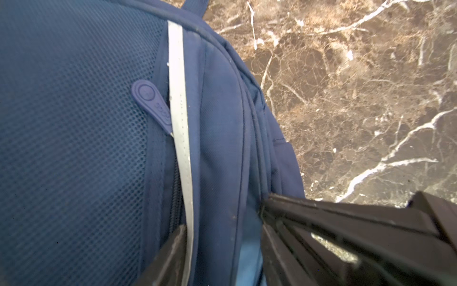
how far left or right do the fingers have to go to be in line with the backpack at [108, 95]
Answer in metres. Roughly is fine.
Close to 0.06 metres left.
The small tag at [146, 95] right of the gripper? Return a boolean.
False
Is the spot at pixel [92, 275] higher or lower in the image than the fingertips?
In the image, the spot at pixel [92, 275] appears lower than the fingertips.
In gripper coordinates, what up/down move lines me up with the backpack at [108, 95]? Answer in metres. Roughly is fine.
Move the gripper 0.07 metres up.
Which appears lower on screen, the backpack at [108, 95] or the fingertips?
In the photo, the fingertips appear lower than the backpack at [108, 95].
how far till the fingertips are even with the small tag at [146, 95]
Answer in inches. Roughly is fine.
1 inch ahead.
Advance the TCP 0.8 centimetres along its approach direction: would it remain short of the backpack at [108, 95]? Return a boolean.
True
